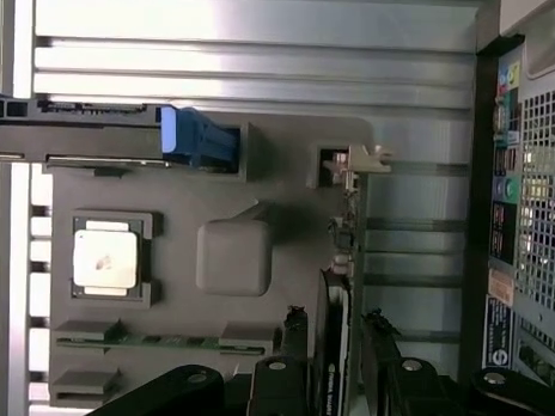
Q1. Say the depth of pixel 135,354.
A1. 34.2 centimeters

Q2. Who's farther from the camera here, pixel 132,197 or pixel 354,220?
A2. pixel 132,197

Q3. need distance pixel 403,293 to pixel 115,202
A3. 21.1 centimeters

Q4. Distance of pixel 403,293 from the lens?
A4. 33.1 centimeters

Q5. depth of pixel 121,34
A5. 33.5 centimeters

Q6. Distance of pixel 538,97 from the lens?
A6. 24.3 centimeters

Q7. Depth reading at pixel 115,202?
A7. 33.5 centimeters

